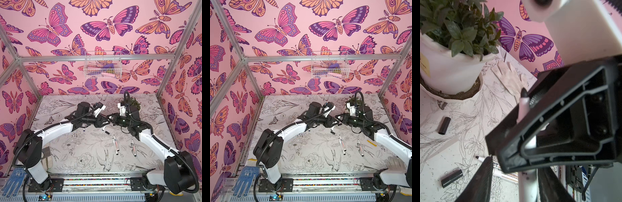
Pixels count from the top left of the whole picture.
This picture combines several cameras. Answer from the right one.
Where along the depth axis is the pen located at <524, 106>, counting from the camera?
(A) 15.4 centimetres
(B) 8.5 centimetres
(B)

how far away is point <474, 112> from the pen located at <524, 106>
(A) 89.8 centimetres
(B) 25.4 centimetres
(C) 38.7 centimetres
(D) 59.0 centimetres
(B)

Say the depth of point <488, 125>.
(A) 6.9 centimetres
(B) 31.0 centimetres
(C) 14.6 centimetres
(B)

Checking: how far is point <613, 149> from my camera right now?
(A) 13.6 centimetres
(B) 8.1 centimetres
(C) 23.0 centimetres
(B)

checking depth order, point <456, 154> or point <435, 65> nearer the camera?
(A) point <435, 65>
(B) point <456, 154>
(A)

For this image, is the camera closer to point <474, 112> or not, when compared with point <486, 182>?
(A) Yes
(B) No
(B)

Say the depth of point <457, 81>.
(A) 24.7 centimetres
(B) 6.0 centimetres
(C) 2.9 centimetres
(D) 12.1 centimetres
(A)

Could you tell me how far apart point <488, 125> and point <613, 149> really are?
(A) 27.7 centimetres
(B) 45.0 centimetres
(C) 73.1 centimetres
(A)

